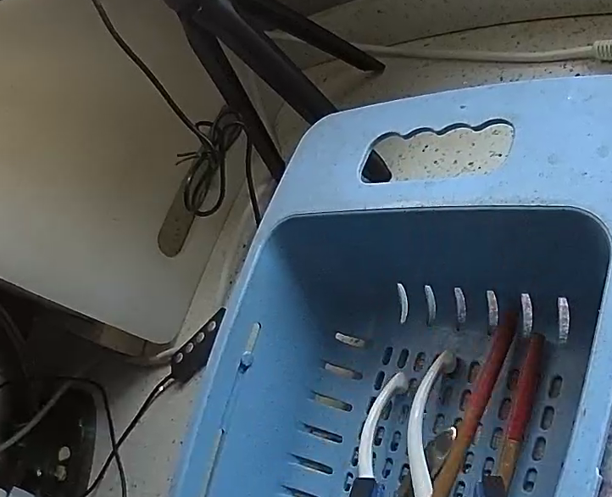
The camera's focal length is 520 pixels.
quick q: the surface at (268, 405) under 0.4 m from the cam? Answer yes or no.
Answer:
yes
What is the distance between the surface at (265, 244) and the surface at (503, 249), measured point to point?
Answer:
0.114 m
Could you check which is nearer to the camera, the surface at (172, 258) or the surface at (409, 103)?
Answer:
the surface at (409, 103)
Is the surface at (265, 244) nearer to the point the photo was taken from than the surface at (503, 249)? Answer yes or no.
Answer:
no
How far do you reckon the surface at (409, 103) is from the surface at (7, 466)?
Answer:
0.554 m
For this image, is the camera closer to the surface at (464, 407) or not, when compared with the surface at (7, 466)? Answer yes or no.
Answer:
yes
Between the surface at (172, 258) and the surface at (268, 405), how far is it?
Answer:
0.198 m
